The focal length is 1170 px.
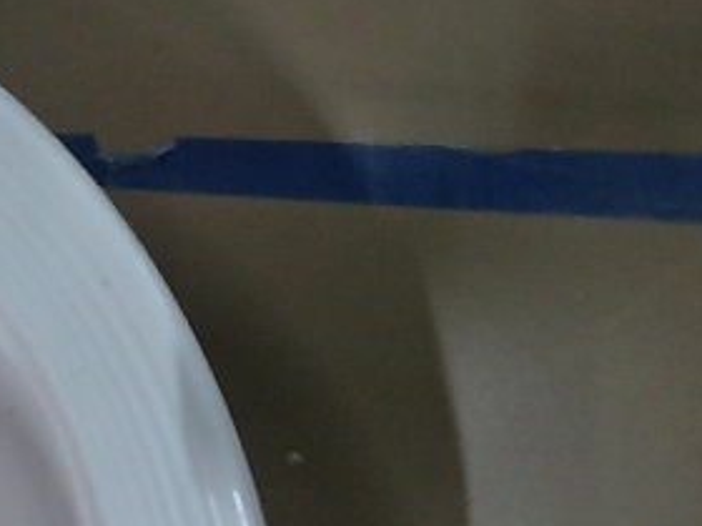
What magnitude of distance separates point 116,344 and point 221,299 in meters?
0.03

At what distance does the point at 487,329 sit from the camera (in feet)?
0.58

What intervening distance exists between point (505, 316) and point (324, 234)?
1.18 inches

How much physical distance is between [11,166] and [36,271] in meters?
0.02

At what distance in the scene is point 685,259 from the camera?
0.539ft

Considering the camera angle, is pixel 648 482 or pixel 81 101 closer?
pixel 648 482

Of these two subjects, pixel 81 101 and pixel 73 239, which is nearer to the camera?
pixel 73 239

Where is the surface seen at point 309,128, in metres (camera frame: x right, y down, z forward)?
(-0.006, -0.021, 0.181)

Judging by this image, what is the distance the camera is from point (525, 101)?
0.17m

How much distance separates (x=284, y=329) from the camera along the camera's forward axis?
0.19m

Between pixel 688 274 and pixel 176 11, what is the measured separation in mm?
87

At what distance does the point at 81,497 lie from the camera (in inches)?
7.44

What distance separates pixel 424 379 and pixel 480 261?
20mm

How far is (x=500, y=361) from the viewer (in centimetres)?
17.6

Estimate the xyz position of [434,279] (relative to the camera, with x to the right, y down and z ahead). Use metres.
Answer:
(0.012, 0.002, 0.178)

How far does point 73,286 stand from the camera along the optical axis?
0.17m

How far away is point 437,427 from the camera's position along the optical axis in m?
0.18

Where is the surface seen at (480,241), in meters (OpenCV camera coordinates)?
(0.019, -0.003, 0.174)

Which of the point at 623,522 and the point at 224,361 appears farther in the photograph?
the point at 224,361

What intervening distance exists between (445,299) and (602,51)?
0.04 meters

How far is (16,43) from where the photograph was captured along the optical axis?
7.95 inches
